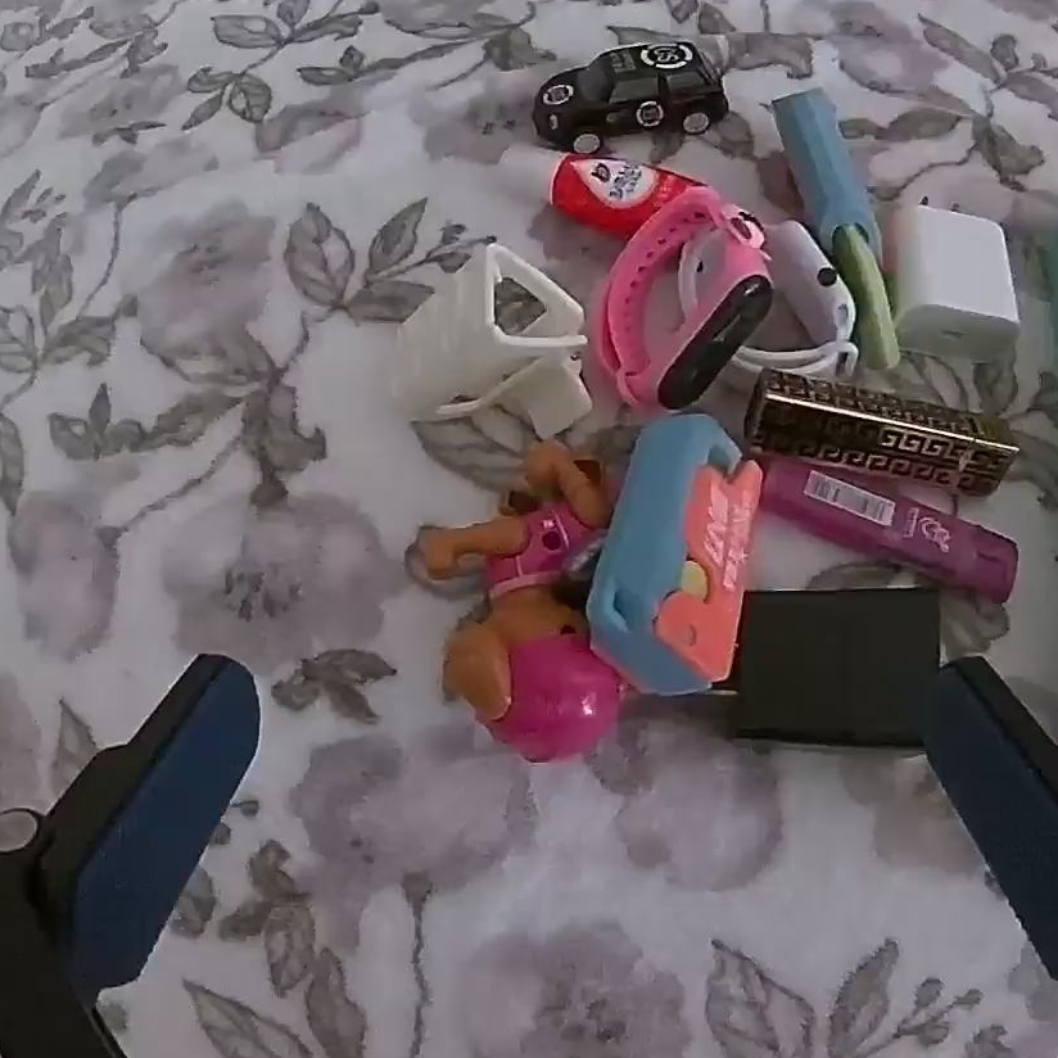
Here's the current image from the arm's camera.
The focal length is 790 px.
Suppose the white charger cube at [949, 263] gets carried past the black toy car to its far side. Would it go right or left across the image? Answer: left
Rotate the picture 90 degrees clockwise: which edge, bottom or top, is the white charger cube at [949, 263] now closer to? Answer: bottom
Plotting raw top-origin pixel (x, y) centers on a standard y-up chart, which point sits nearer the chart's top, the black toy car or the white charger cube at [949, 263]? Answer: the white charger cube
